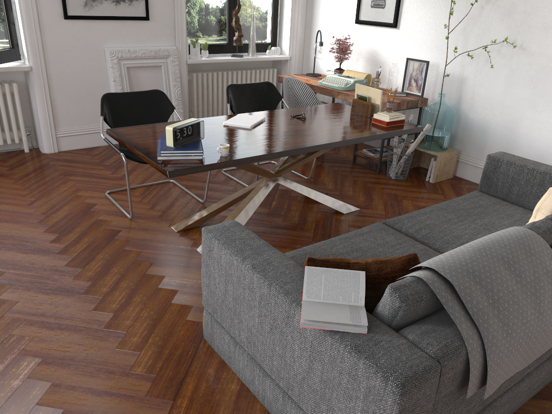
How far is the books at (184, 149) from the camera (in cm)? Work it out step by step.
Edge pixels: (160, 144), (201, 143)
Real size ≈ 25.8 cm
Apparent size = √((201 - 160)² + (144 - 143)²) = 41 px
Focal length ≈ 480 px
Depth = focal length × real size / apparent size = 480 × 25.8 / 41 = 302.0 cm
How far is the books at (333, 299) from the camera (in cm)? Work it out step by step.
Edge pixels: (302, 299), (364, 299)
Real size ≈ 22.4 cm
Apparent size = 364 - 302 = 62 px
Depth = focal length × real size / apparent size = 480 × 22.4 / 62 = 173.4 cm
